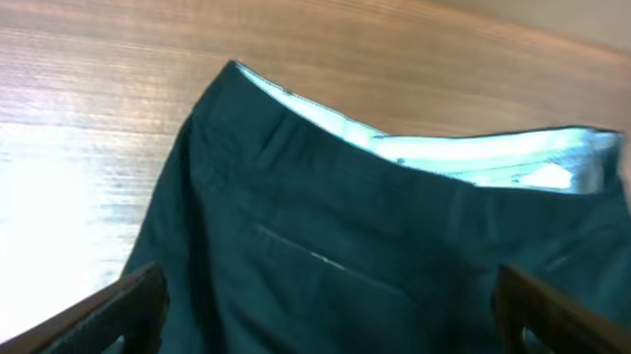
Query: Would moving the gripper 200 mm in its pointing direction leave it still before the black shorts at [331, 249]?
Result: no
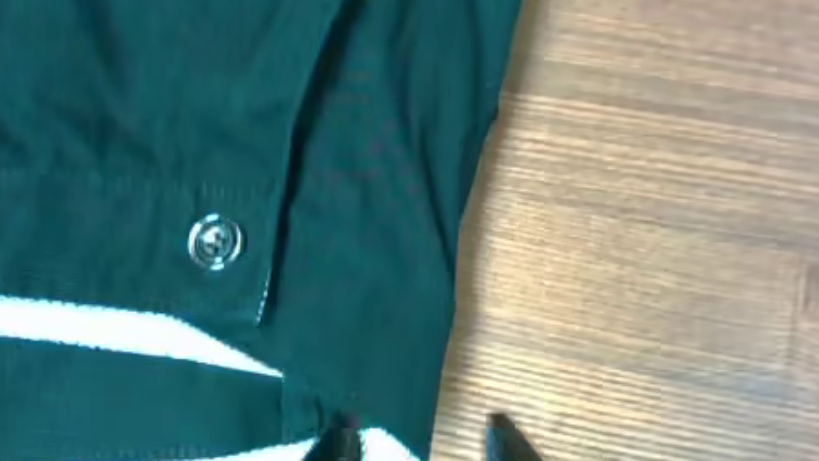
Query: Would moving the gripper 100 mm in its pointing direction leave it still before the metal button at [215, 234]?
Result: no
